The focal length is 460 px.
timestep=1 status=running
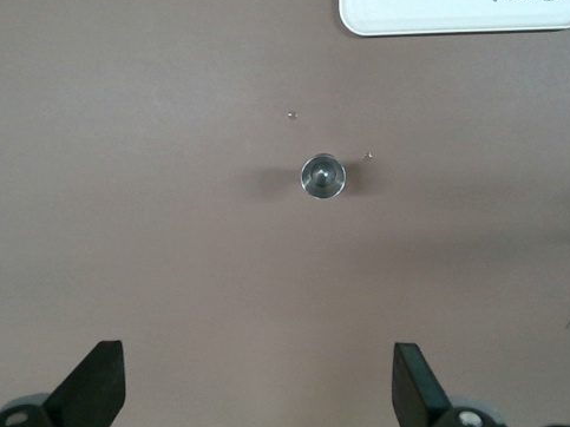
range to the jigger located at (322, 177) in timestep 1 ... 593 mm
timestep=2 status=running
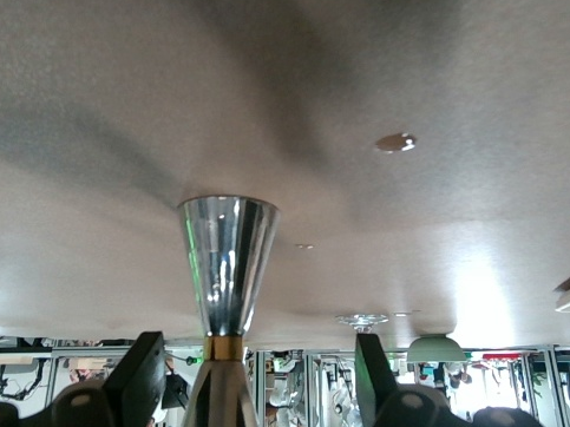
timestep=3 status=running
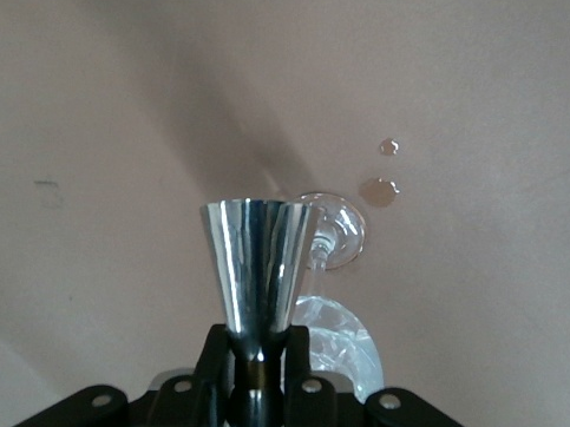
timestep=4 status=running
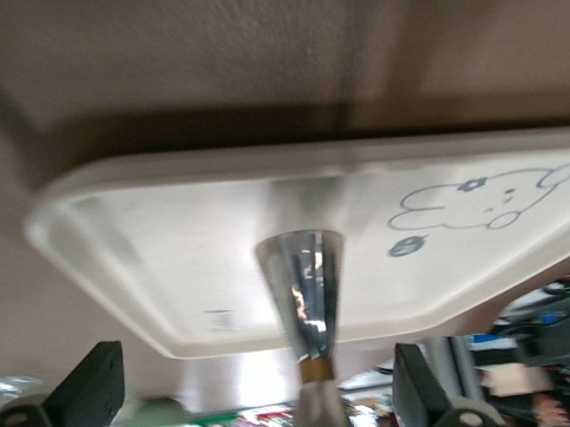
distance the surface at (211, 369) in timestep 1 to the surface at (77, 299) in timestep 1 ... 218 mm
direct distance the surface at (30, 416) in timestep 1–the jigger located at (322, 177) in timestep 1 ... 505 mm
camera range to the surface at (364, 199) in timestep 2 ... 171 mm
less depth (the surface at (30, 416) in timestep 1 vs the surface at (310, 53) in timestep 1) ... the surface at (30, 416) in timestep 1
